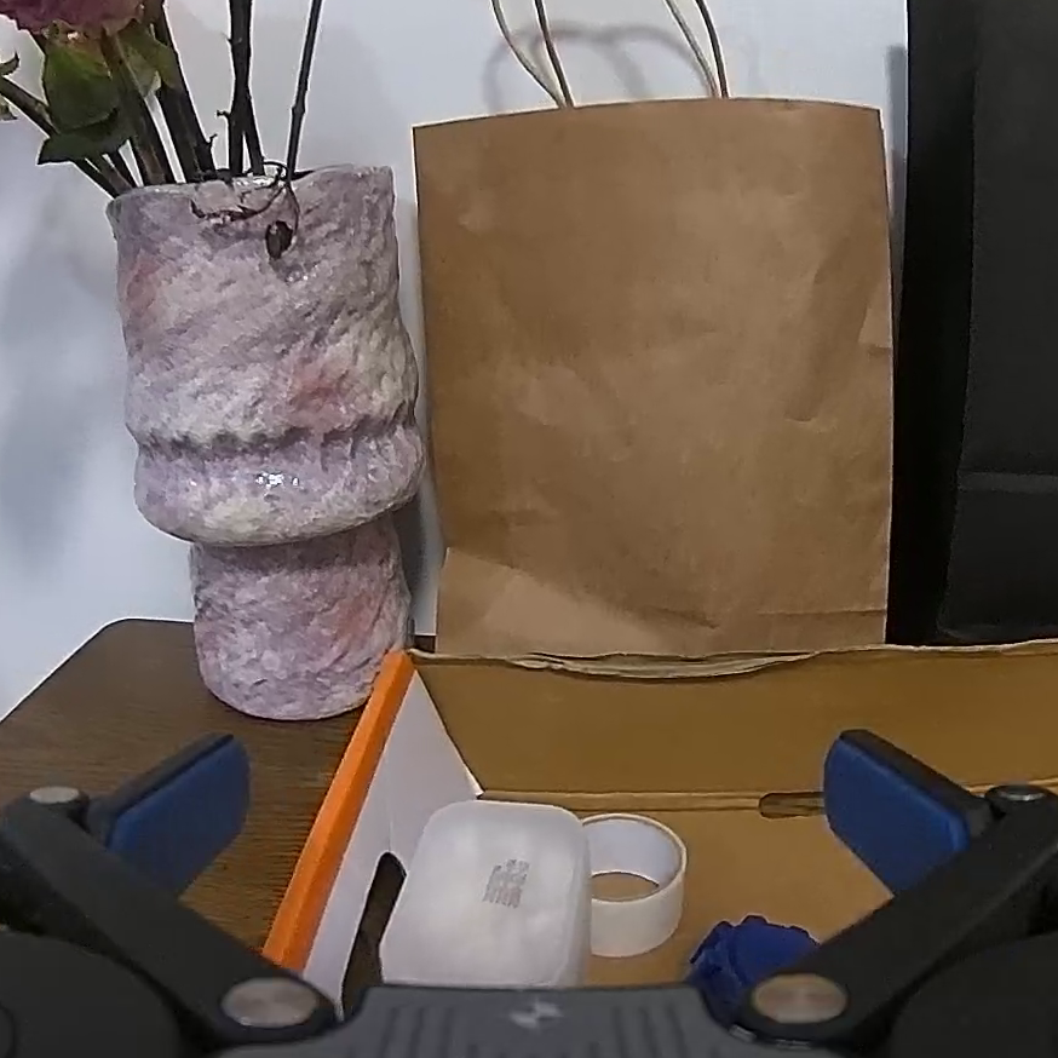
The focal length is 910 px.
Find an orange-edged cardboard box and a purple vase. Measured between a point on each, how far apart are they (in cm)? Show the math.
Orange-edged cardboard box: pixel (799, 714), depth ≈ 31.8 cm
Purple vase: pixel (266, 448), depth ≈ 34.1 cm
Offset across the image ≈ 22.5 cm
Depth offset = 34.1 − 31.8 = 2.3 cm
Total distance = √(offset across the image² + depth offset²) = √(22.5² + 2.3²) = 22.6 cm
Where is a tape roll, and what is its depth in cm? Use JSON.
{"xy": [639, 863], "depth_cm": 27.9}
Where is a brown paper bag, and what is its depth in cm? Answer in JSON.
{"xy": [654, 375], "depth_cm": 36.6}
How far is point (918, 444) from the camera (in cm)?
35.6
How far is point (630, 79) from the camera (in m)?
0.385
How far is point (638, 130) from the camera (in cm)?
34.5
